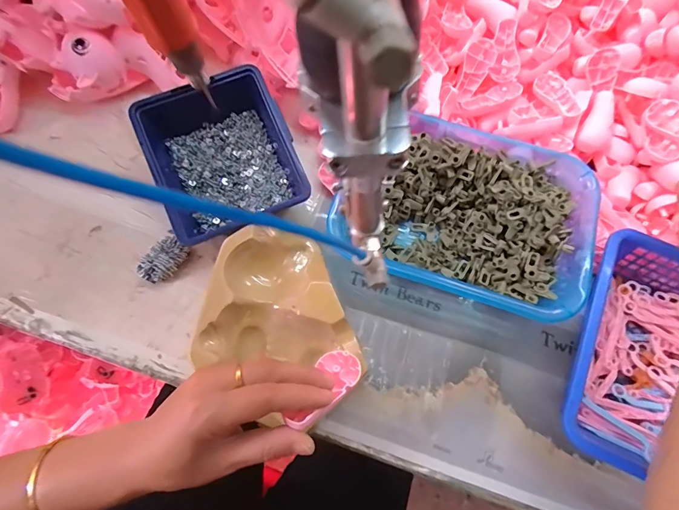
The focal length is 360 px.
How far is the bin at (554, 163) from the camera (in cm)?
40.0
